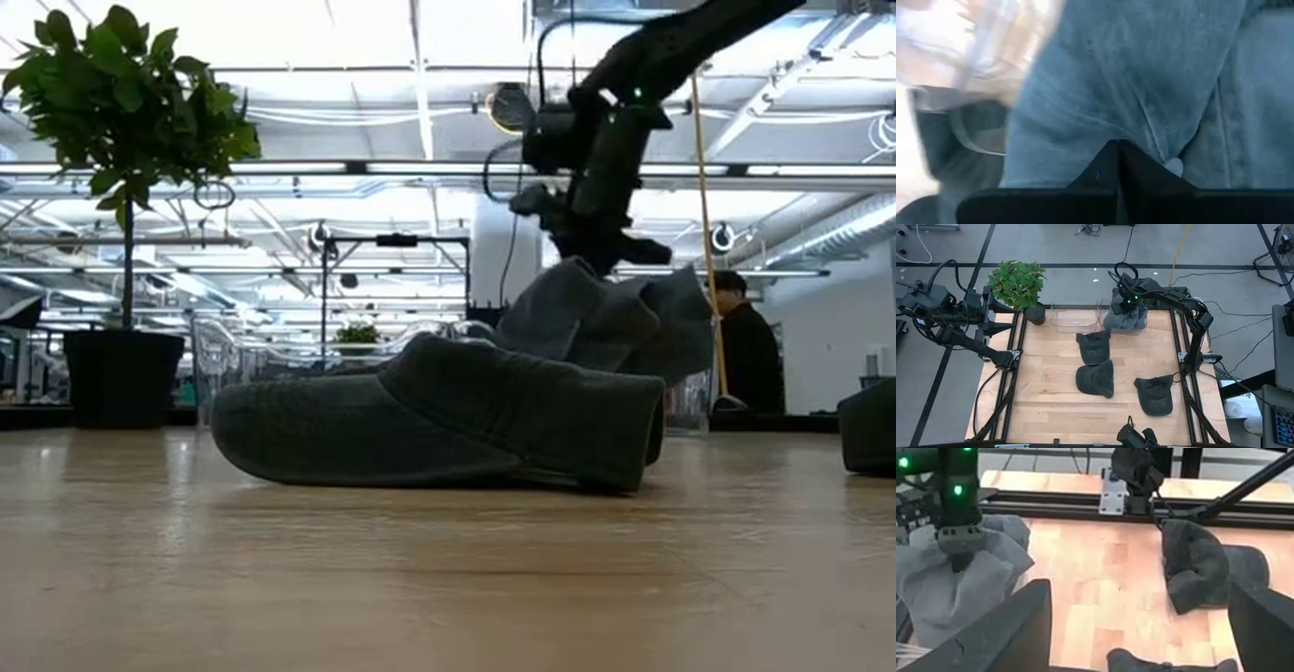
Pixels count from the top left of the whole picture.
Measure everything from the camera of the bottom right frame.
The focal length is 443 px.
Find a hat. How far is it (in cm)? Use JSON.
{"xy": [962, 586], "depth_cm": 60.8}
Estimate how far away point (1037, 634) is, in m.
0.09
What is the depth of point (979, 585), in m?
0.61
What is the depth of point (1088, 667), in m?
0.68
